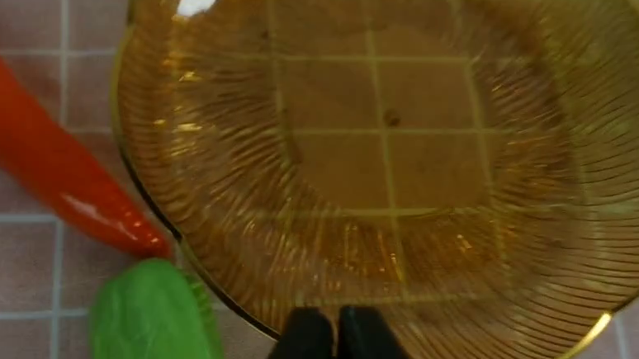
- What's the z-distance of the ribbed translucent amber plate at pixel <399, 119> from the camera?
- 346 mm
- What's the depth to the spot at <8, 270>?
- 297 mm
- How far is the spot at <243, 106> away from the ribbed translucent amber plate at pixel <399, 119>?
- 73 mm
